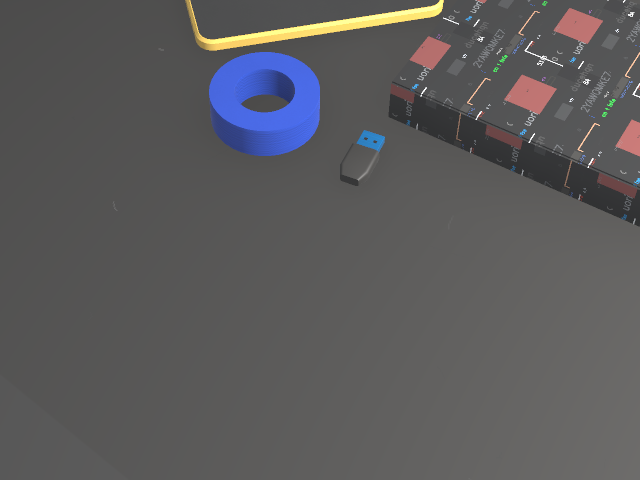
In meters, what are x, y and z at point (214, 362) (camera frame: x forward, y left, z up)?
(0.570, 0.048, -0.056)

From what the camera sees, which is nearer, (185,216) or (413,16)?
(185,216)

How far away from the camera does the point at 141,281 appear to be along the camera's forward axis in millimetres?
598

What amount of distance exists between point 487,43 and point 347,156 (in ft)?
0.335

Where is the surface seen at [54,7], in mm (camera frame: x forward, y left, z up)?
(718, 153, 134)

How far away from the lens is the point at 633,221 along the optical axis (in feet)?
2.047

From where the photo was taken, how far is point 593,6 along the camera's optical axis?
0.687 metres

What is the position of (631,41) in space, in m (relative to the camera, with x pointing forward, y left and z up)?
(0.670, -0.168, 0.107)

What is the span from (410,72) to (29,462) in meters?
0.278

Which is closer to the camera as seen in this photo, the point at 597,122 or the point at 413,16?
the point at 597,122

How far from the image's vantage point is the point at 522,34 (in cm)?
67.2

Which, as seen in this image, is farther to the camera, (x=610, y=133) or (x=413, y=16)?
(x=413, y=16)

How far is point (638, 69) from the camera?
25.87 inches

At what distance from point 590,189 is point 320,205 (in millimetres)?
136

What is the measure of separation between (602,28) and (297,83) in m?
0.170

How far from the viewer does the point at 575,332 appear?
0.584 meters

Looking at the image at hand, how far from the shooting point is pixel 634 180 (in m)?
0.609

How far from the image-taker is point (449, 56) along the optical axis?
2.168 ft

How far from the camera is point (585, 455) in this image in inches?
21.41

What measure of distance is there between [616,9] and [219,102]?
227 mm

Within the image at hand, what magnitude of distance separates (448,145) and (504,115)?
3.7 centimetres
